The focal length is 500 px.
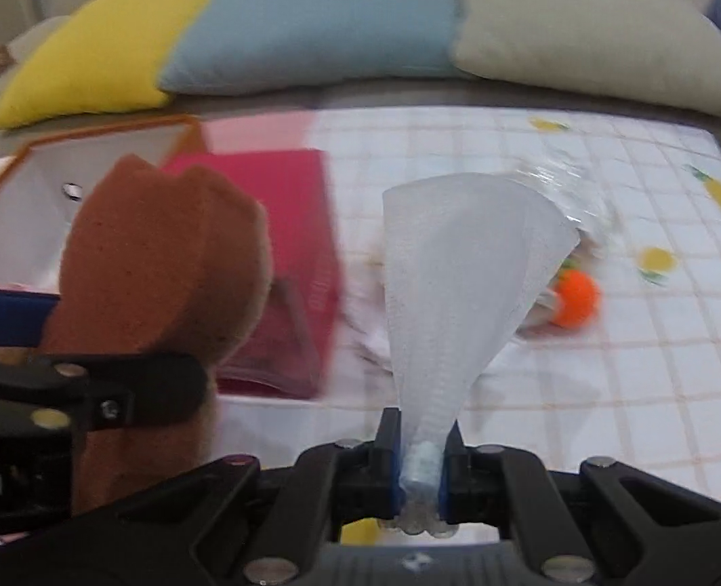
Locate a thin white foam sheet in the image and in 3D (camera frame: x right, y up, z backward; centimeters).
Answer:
[462,268], at (3.0, 0.7, -14.8)

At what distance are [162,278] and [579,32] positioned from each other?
1.987 feet

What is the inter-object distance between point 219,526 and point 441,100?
25.04 inches

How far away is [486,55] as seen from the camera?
21.91 inches

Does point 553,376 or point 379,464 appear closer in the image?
point 379,464

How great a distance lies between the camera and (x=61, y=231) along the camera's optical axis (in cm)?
48.8

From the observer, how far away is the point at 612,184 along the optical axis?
45.9 centimetres

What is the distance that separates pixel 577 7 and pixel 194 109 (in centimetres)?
55.0

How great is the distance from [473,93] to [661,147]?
25.1 cm

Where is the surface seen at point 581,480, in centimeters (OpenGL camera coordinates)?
(4.1, -3.5, -8.4)

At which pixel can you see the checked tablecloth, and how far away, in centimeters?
[665, 376], 31.0 centimeters

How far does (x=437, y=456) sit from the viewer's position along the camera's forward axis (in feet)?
0.341

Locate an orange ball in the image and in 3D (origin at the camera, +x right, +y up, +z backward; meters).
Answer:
[578, 302], at (0.148, -0.006, -0.326)

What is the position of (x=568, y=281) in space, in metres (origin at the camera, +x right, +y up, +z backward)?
(0.142, 0.008, -0.328)

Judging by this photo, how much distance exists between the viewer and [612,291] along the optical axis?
0.367 meters

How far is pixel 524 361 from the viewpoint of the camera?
1.099 ft

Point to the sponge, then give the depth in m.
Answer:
(158, 254), 0.132 m

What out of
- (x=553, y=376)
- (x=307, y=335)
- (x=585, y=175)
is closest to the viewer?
(x=307, y=335)

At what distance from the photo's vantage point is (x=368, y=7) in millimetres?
608

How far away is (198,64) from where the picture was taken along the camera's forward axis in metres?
0.624

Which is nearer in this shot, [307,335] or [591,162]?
[307,335]
